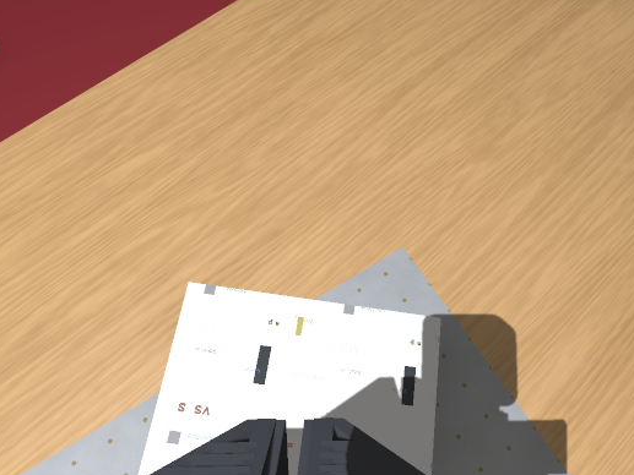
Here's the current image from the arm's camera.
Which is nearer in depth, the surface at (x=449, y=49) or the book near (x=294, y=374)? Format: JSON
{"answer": "book near (x=294, y=374)"}

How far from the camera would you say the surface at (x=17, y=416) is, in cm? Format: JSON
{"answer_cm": 35.8}

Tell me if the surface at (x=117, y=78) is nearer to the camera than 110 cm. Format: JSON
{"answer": true}

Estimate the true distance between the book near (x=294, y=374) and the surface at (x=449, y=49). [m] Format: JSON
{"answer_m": 0.307}

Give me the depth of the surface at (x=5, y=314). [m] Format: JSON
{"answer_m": 0.384}

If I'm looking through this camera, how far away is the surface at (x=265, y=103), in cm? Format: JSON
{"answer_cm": 45.4}

